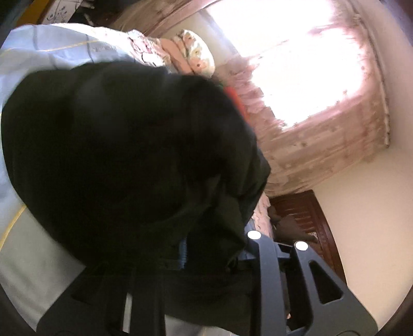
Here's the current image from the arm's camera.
(1) How far is the spot at pixel (289,62) located from the pillow at pixel (199,54)?
A. 363 mm B. 778 mm
Solution: B. 778 mm
(2) How far is the spot at pixel (256,211) located from the black garment at pixel (124,155)?
A. 551 mm B. 1046 mm
Solution: B. 1046 mm
(3) How far is the spot at pixel (289,154) located from the spot at pixel (267,130)?
A. 239 mm B. 356 mm
Solution: B. 356 mm
(4) How far is the spot at pixel (285,162) located from the spot at pixel (189,56)?
A. 1320 mm B. 876 mm
Solution: A. 1320 mm
